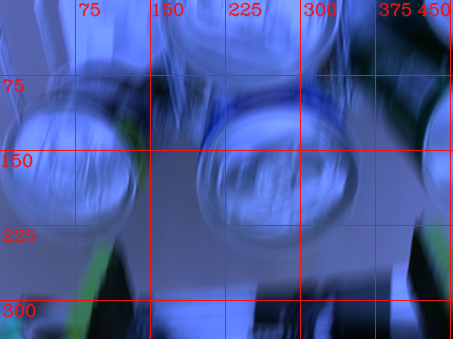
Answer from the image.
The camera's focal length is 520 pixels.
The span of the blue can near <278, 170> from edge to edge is 0.050 m.
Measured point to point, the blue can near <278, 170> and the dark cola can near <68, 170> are 0.076 m apart.
